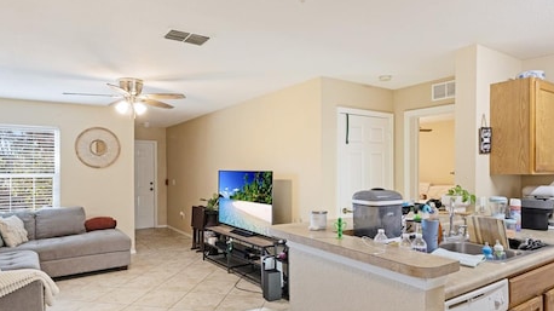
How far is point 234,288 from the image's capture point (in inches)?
160

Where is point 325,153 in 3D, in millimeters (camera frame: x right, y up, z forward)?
(525, 21, 3967)

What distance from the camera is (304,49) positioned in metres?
3.07

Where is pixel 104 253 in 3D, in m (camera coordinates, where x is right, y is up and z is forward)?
(-2.23, -1.27, 4.58)

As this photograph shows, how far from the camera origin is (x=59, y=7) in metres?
2.23

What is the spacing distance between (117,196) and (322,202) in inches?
139

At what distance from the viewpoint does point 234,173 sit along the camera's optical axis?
16.7 feet

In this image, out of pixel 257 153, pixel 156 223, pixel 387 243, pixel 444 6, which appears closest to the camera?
pixel 387 243

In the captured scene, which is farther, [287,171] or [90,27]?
[287,171]

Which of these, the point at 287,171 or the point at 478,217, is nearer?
the point at 478,217

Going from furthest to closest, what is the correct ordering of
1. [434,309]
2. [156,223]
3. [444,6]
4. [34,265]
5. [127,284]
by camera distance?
[156,223], [127,284], [34,265], [444,6], [434,309]

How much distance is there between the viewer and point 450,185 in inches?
277

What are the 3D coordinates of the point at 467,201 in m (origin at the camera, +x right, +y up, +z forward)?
(1.44, -0.35, 2.79)

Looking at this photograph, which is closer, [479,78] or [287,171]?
[479,78]

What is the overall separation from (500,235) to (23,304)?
3217 millimetres

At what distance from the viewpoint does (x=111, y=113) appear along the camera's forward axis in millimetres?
5687

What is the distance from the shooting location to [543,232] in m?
2.76

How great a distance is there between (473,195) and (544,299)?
987 millimetres

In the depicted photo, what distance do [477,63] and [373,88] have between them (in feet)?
5.06

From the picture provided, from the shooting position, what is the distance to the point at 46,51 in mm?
3002

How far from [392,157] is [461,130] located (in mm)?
1528

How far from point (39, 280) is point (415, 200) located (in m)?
3.89

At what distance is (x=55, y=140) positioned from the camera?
5.34m
